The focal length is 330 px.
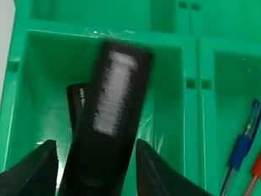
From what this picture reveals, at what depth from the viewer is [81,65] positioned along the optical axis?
24.8cm

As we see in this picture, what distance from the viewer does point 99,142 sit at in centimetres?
14.0

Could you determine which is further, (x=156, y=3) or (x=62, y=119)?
(x=156, y=3)

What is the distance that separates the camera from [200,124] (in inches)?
8.07

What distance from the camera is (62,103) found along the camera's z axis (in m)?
0.275

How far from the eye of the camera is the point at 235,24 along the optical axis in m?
0.337

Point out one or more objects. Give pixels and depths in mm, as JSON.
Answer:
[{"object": "blue pen", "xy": [242, 146], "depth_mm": 277}]

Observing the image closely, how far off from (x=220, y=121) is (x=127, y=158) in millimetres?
163

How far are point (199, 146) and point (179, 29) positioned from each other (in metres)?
0.082

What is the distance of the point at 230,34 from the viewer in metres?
0.332

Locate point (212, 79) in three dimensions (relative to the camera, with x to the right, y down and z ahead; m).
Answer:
(0.051, -0.012, 0.215)

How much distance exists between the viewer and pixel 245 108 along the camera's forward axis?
0.296 meters

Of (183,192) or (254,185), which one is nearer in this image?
(183,192)

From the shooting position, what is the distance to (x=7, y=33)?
29.6 centimetres

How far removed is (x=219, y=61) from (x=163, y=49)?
0.043 meters

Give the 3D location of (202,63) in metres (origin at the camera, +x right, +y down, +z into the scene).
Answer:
(0.045, -0.022, 0.217)

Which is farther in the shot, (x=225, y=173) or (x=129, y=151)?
(x=225, y=173)

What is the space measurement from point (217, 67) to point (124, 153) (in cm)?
12.9
